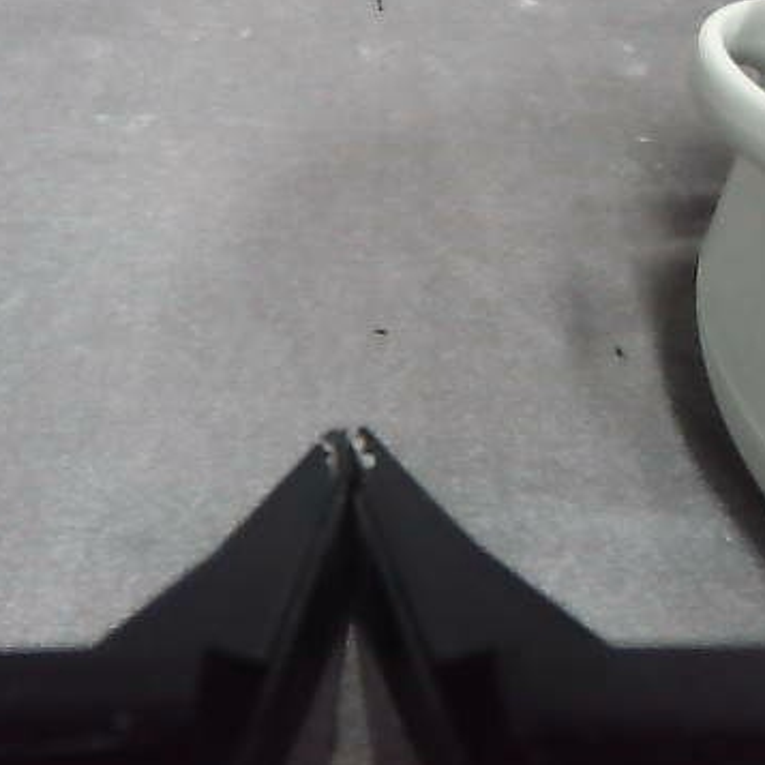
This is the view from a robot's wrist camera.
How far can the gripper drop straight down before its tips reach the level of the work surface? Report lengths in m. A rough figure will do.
0.10
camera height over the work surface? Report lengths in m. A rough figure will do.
0.20
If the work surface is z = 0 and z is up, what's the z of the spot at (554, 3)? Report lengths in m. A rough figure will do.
0.00
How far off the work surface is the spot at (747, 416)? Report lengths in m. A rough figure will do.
0.03
